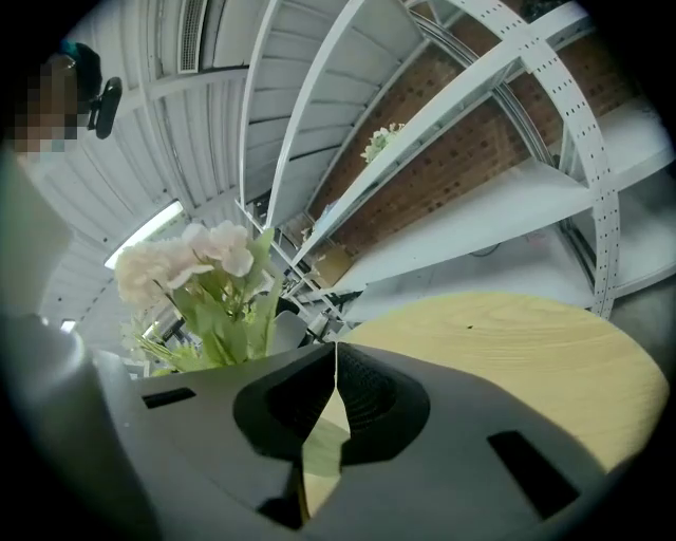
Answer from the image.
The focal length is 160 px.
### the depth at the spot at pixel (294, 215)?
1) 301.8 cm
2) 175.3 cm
2) 175.3 cm

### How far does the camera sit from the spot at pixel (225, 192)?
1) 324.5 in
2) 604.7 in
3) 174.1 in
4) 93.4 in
4) 93.4 in

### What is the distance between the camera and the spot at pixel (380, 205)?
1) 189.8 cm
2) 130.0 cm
2) 130.0 cm

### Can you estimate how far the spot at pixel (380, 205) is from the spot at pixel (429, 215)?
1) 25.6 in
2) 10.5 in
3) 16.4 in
3) 16.4 in

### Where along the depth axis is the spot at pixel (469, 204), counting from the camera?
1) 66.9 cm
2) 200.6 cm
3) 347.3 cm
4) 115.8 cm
1) 66.9 cm

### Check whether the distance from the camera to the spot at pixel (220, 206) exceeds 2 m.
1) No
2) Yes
2) Yes

